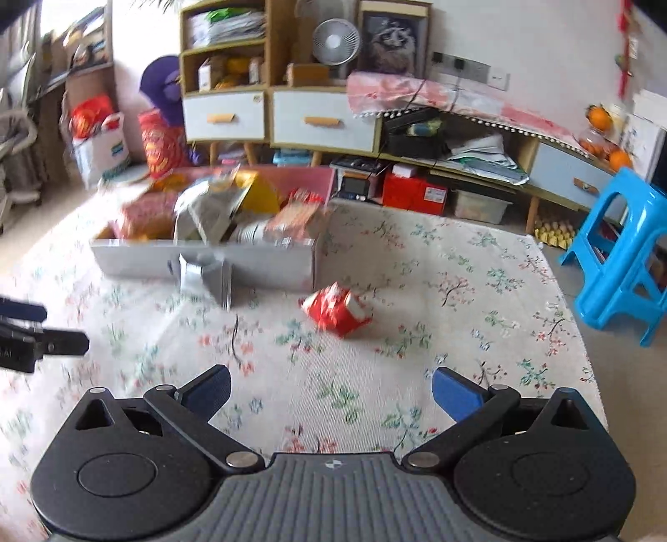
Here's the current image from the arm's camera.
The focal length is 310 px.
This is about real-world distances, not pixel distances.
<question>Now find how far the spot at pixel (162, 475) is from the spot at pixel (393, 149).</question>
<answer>1051 mm</answer>
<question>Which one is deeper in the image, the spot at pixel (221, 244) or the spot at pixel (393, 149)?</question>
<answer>the spot at pixel (393, 149)</answer>
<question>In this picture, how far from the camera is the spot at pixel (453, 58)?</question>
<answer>849 mm</answer>
